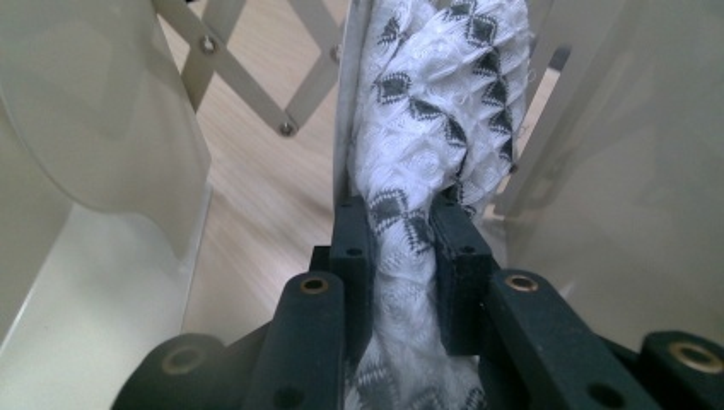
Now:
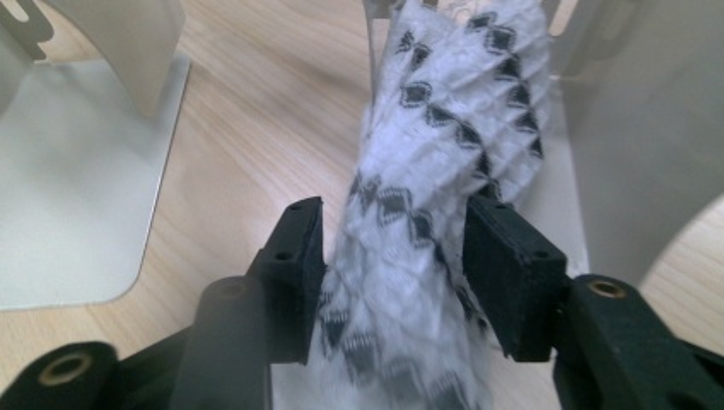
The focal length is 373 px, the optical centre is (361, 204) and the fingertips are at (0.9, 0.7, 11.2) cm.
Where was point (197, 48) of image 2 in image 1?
[216, 175]
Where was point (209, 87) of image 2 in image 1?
[226, 214]
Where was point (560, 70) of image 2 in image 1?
[506, 211]
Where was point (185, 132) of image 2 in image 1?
[206, 256]
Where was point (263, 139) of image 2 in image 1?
[269, 264]
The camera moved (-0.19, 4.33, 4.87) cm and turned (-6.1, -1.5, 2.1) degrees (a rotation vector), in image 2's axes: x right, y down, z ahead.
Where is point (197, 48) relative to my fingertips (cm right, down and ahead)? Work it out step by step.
Match in image 1: (216, 175)
Lens distortion: small
Corrected for the turn = (216, 175) rotated by (6.1, 1.5, -2.1) degrees = (224, 140)
Shift in y = 140 − 48 = 92 px
Pixels from centre = 140 − 204 = -64 px
Depth = (focal length × move down − pixels from centre × move ahead) ÷ shift = (373 × 4.33 − (-64) × 4.87) ÷ 92 = (1615.09 − (-311.68)) ÷ 92 = 1926.77 ÷ 92 = 20.9 cm
Right of the camera = (x − centre x) × depth ÷ focal length = (197 − 361) × 20.9 ÷ 373 = -9.2 cm
Down from the camera = (y − centre y) × depth ÷ focal length = (48 − 204) × 20.9 ÷ 373 = -8.7 cm
Offset = (right, down, depth) − fingertips = (-9.2, -8.7, 20.9) − (0.9, 0.7, 11.2) = (-10.1, -9.4, 9.7) cm
Would closing now pinch that exact spot? no
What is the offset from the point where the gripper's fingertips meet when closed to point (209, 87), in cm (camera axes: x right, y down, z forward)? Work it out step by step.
Match in image 1: (226, 214)
Lens distortion: small
Corrected for the turn = (226, 214) rotated by (6.1, 1.5, -2.1) degrees = (236, 179)
Shift in y = 179 − 87 = 92 px
Pixels from centre = 179 − 204 = -25 px
Depth = (focal length × move down − pixels from centre × move ahead) ÷ shift = (373 × 4.33 − (-25) × 4.87) ÷ 92 = (1615.09 − (-121.75)) ÷ 92 = 1736.84 ÷ 92 = 18.9 cm
Right of the camera = (x − centre x) × depth ÷ focal length = (209 − 361) × 18.9 ÷ 373 = -7.7 cm
Down from the camera = (y − centre y) × depth ÷ focal length = (87 − 204) × 18.9 ÷ 373 = -5.9 cm
Offset = (right, down, depth) − fingertips = (-7.7, -5.9, 18.9) − (0.9, 0.7, 11.2) = (-8.6, -6.6, 7.7) cm
Would closing now pinch that exact spot? no
